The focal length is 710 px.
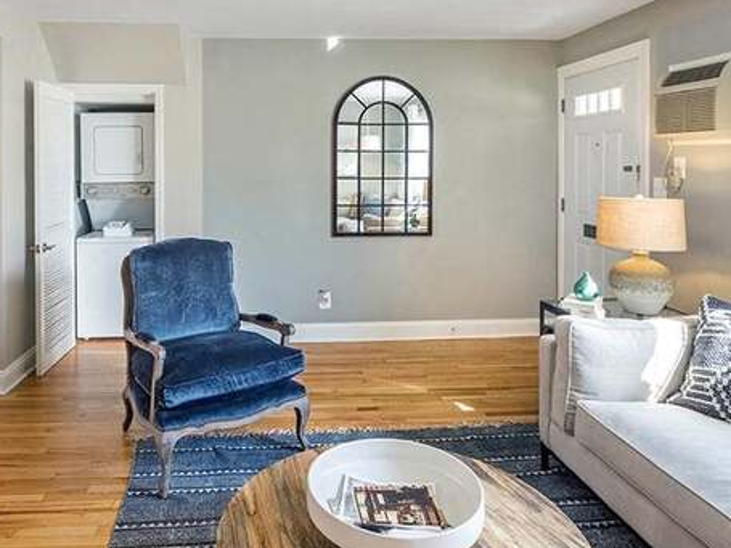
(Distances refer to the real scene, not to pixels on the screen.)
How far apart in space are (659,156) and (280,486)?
3380 millimetres

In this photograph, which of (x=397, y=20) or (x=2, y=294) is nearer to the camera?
(x=2, y=294)

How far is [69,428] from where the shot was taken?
140 inches

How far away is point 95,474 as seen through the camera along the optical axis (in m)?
3.00

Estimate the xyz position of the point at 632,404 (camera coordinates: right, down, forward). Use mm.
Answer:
(994, 490, 2752)

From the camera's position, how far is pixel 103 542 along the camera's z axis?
2.42 meters

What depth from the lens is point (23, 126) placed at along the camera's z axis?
439 cm

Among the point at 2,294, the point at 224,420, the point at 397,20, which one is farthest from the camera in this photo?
the point at 397,20

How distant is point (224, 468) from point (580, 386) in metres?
1.54

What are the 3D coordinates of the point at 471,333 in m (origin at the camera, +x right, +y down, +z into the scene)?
(0.86, 0.49, 5.92)

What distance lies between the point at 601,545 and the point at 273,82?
4.09 m

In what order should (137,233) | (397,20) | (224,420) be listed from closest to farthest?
(224,420) → (397,20) → (137,233)

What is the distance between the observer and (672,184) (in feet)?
13.9

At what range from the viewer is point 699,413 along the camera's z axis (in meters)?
2.63

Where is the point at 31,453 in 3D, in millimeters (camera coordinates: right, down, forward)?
(-1567, 845, 3199)

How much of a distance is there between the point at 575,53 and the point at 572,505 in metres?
3.78

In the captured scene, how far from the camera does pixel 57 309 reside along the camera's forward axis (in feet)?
16.0

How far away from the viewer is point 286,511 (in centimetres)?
183

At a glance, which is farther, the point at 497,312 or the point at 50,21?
the point at 497,312

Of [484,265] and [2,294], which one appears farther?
[484,265]

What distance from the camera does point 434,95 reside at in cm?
570

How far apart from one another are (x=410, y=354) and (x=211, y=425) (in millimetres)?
2510

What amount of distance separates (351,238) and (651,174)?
2215 mm
